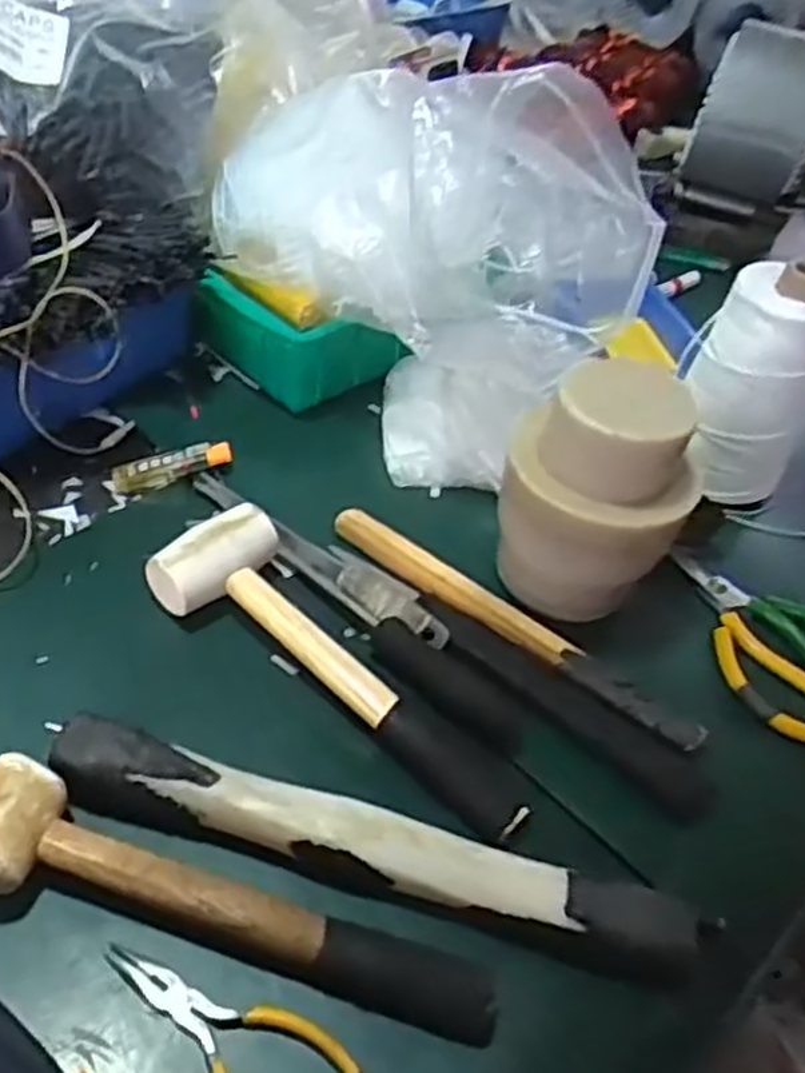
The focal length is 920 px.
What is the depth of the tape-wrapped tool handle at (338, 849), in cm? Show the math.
Endpoints: (50, 751), (702, 954)
True span: about 33.7 cm
Span in the image = sqrt((702 - 50)^2 + (954 - 751)^2) = 683 px
Distance from the camera = focal length * true span / span in the image = 920 * 33.7 / 683 = 45.4 cm
